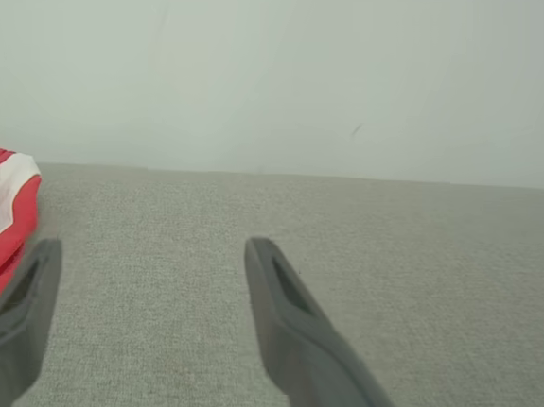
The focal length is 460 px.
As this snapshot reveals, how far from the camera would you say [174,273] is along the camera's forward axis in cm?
28.7

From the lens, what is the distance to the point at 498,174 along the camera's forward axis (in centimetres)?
74.6

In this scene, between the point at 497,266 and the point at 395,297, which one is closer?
the point at 395,297

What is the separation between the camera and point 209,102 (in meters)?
0.617

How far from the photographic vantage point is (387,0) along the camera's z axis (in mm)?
608

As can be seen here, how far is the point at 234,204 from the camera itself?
0.386 meters

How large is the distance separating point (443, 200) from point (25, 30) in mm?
507

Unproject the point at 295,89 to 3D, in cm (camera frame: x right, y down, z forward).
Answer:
(2.8, -14.8, 63.3)

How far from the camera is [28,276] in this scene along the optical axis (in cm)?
8.2

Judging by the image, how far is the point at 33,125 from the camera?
577 millimetres

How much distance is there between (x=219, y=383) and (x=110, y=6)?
0.490 m

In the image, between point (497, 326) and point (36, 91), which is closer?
point (497, 326)

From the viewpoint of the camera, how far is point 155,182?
15.90 inches

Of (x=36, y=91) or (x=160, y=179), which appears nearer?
(x=160, y=179)

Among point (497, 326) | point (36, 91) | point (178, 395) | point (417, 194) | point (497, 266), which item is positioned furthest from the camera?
point (36, 91)

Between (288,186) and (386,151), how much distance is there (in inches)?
11.69

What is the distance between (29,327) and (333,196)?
14.59 inches

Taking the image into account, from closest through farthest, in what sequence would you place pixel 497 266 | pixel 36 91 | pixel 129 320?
pixel 129 320
pixel 497 266
pixel 36 91

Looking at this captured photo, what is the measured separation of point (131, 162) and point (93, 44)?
164mm

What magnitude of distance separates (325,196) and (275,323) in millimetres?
345

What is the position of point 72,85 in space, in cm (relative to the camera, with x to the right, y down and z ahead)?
(-25.7, -15.9, 56.8)

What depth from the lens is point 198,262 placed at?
0.991 ft

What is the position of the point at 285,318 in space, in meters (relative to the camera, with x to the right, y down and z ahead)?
(0.002, 0.021, 0.085)
